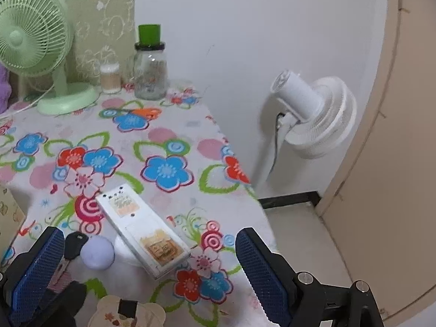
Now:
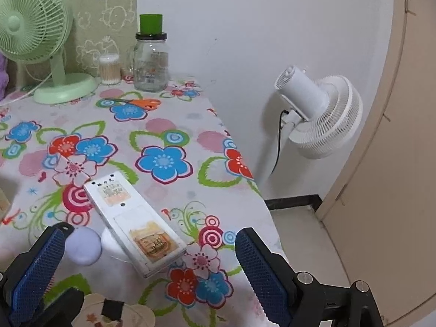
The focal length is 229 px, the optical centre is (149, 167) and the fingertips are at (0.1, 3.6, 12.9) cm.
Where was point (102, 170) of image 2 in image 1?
[110, 181]
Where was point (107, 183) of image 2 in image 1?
[117, 196]
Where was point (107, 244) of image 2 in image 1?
[119, 250]
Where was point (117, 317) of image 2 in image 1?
[132, 315]
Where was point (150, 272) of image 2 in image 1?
[160, 274]
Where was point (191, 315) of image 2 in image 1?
[197, 310]
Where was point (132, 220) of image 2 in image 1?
[141, 229]
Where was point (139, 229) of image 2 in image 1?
[148, 237]
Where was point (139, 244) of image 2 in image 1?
[149, 250]
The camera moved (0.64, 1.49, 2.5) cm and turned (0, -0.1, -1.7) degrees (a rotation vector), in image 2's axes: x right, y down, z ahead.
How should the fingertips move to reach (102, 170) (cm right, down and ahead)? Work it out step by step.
In image 1: (110, 181)
Lens distortion: small
With the camera's turn undone = (110, 181) rotated by (0, 0.1, 1.7) degrees = (110, 180)
Shift in y = 180 - 170 = 10 px
Pixels from centre = 180 - 167 = 13 px
Depth = (focal length * move down - pixels from centre * move ahead) / shift = (229 * 1.49 - 13 * 2.5) / 10 = (341.21 - 32.5) / 10 = 308.71 / 10 = 30.9 cm
Right of the camera = (x - centre x) * depth / focal length = (102 - 149) * 30.9 / 229 = -6.3 cm
Down from the camera = (y - centre y) * depth / focal length = (170 - 167) * 30.9 / 229 = 0.4 cm
Offset = (right, down, depth) - fingertips = (-6.3, 0.4, 30.9) - (0.1, 3.6, 12.9) = (-6.4, -3.2, 18.0) cm
Would closing now pinch that exact spot? no
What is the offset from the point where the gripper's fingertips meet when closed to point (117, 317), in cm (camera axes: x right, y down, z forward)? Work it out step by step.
In image 1: (132, 315)
Lens distortion: too large to triangulate
Depth: about 16.2 cm
Right of the camera: about -2.7 cm
Down from the camera: about 12.8 cm
Offset = (right, down, depth) - fingertips = (-2.7, 12.8, 16.2) - (0.1, 3.6, 12.9) = (-2.8, 9.2, 3.3) cm
Would closing now pinch that exact spot? no
